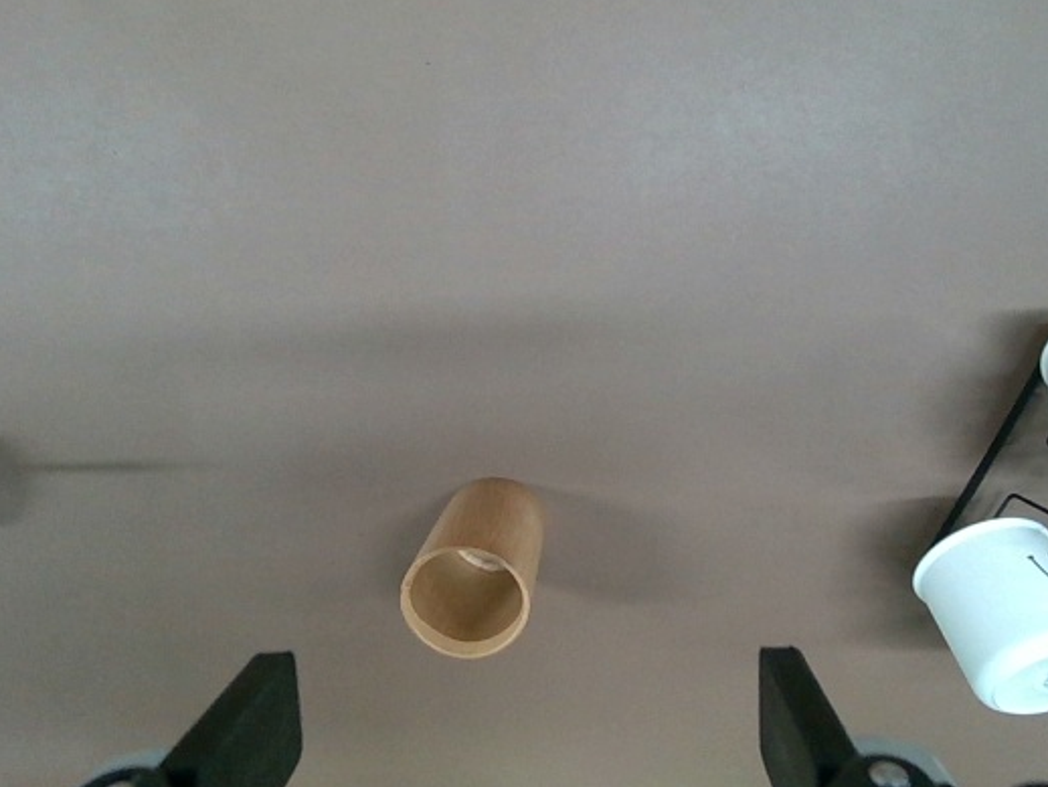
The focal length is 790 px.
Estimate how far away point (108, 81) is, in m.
0.567
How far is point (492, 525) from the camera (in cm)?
52.8
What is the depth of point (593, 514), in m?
0.615
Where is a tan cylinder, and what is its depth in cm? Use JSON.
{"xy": [468, 583], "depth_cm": 57.5}
